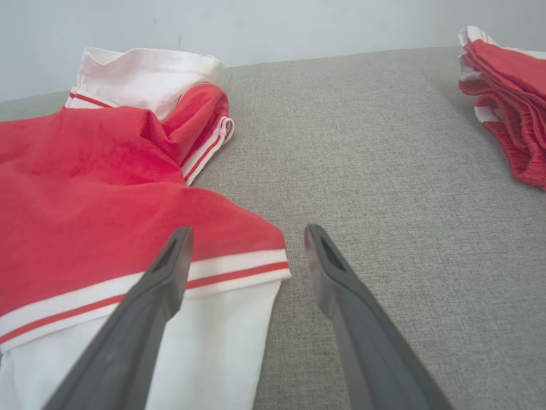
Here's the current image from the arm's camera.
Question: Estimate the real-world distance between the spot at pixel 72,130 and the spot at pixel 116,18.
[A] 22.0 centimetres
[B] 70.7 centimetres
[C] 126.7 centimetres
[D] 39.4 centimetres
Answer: D

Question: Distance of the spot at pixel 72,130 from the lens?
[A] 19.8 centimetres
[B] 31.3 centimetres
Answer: A

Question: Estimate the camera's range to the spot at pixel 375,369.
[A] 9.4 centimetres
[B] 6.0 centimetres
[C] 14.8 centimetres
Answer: B

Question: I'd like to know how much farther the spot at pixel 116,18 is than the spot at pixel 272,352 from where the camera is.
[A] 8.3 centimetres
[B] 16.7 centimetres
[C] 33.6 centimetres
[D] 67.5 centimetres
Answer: C

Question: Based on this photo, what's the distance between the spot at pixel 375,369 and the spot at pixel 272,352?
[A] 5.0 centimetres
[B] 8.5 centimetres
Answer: B

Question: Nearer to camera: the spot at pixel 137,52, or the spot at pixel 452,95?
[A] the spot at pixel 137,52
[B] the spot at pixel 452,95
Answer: A

